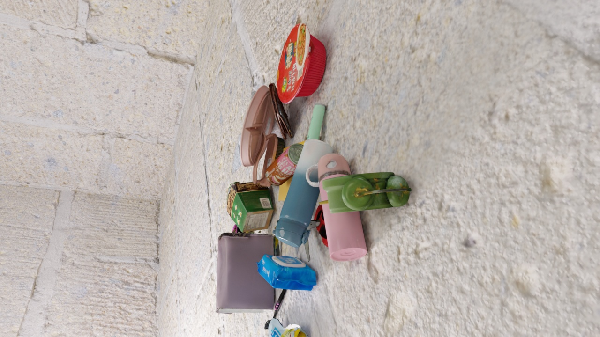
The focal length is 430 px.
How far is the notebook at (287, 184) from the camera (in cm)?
105.3
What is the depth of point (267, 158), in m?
1.133
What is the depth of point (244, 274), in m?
1.065
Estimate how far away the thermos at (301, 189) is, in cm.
86.8
